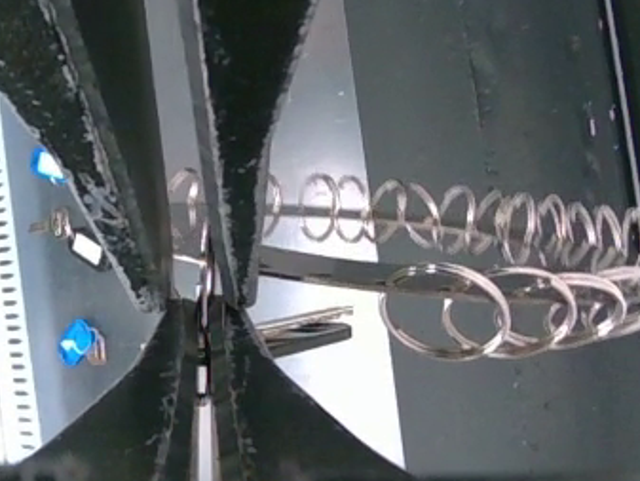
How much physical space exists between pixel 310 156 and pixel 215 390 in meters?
0.373

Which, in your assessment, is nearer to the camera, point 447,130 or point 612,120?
point 612,120

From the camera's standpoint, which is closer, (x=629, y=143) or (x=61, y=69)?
(x=61, y=69)

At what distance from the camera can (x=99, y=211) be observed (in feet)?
0.382

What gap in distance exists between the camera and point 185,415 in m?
0.091

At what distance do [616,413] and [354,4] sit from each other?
23.9 centimetres

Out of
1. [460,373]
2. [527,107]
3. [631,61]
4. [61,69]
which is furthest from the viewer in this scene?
[460,373]

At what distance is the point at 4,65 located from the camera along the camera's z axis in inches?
3.56

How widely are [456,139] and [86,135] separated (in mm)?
332

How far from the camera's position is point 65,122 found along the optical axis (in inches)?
3.94

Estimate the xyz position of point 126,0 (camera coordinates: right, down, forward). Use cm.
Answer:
(-2.6, -3.2, 10.8)

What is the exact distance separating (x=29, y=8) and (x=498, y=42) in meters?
0.345

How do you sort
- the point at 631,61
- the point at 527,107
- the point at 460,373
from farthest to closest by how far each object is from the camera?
the point at 460,373
the point at 527,107
the point at 631,61

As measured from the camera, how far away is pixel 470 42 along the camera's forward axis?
40.9 centimetres

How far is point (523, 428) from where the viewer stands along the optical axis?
412 millimetres

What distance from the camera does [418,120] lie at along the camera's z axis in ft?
1.406

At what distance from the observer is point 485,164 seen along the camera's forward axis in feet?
1.347

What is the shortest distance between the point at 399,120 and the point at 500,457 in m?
0.175

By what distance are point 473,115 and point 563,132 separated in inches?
1.73

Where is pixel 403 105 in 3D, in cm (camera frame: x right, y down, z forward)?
(4.2, -7.0, 43.2)

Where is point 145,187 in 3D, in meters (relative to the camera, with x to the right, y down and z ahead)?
(-0.026, -0.008, 0.120)

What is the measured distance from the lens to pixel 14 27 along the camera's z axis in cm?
8.6

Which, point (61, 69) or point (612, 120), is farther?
point (612, 120)
